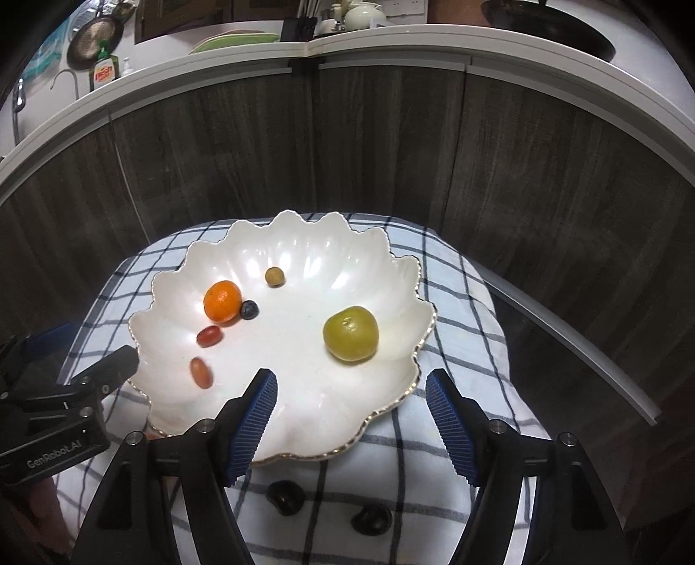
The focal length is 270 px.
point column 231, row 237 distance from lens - 300 mm
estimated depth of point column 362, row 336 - 214 mm
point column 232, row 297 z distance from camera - 258 mm
